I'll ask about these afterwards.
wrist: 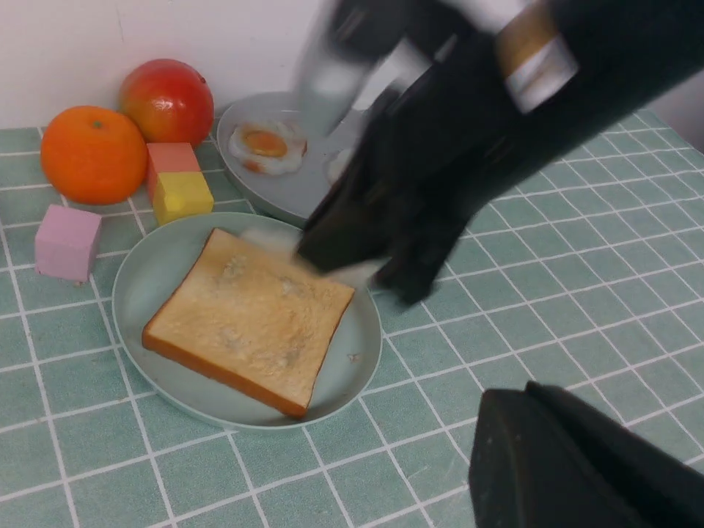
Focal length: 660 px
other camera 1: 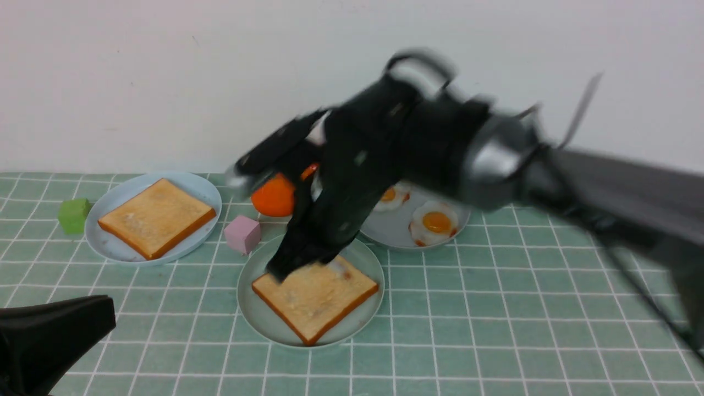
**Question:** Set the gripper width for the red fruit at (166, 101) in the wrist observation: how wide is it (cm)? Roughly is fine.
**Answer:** about 8 centimetres

